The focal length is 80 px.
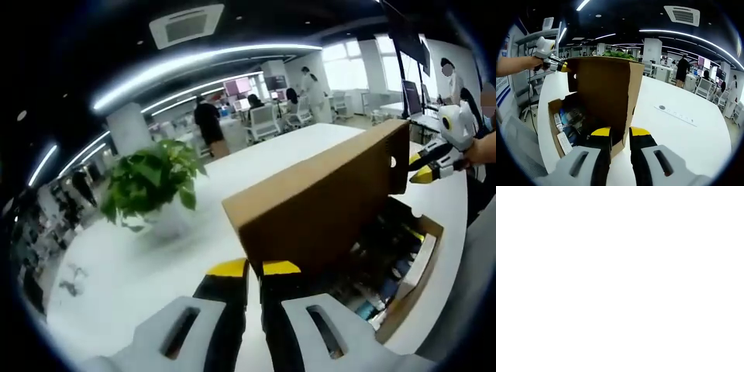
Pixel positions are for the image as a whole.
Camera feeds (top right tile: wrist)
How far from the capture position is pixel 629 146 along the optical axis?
0.713 ft

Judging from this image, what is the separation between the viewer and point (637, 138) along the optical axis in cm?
7.5

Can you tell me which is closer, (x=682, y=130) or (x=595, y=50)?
(x=682, y=130)

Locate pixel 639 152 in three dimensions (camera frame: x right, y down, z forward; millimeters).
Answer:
(16, 52, 53)

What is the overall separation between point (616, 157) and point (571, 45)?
23.856ft

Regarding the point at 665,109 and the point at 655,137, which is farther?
the point at 665,109

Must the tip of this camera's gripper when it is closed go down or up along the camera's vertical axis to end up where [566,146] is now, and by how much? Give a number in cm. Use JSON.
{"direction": "down", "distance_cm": 7.9}

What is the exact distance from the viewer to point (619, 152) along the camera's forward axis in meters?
0.196

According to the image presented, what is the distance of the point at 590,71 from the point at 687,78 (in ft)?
9.758

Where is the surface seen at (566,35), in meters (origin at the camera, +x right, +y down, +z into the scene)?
(-3.573, -3.749, 3.530)

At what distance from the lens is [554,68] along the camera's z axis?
22.1cm

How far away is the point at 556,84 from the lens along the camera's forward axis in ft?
2.123

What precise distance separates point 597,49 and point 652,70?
15.460 ft

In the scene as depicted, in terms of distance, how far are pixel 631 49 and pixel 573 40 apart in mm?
4661

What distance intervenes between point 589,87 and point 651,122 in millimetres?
284

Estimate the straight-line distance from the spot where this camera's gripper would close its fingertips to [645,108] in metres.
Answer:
0.311

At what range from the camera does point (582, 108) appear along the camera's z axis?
0.316m

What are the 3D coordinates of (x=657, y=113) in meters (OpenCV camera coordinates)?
(0.189, 0.111, 0.377)

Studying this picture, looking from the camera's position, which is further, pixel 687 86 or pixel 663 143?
pixel 687 86

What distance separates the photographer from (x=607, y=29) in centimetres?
387.2

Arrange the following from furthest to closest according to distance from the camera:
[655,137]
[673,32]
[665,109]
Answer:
[673,32]
[665,109]
[655,137]

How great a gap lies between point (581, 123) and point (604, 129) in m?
0.181

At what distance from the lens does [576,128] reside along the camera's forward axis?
0.206 meters

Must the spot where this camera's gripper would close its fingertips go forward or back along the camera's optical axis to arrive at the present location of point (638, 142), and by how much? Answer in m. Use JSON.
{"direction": "back", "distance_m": 0.061}

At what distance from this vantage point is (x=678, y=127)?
27.7 centimetres

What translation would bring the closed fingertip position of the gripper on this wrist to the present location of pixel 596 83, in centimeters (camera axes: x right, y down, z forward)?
(-7.6, -7.9, 8.8)

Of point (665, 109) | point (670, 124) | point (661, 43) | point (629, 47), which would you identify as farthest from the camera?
point (629, 47)
